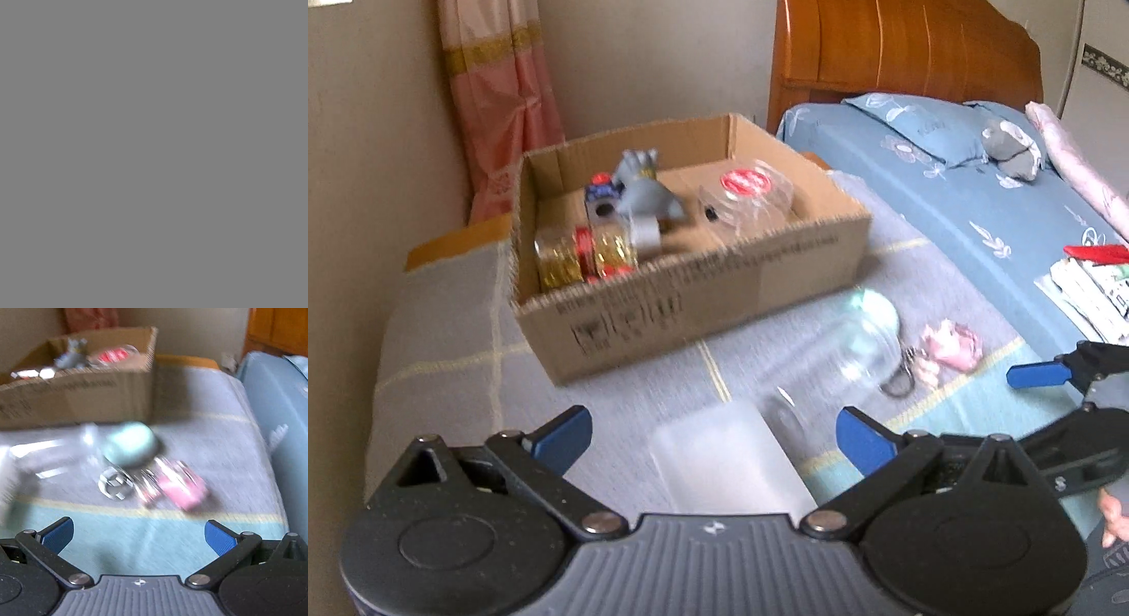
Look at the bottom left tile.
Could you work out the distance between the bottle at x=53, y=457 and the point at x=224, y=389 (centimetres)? 29.1 cm
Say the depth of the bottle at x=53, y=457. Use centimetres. 22.3 cm
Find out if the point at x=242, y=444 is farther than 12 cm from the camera Yes
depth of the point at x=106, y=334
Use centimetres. 36.3 cm
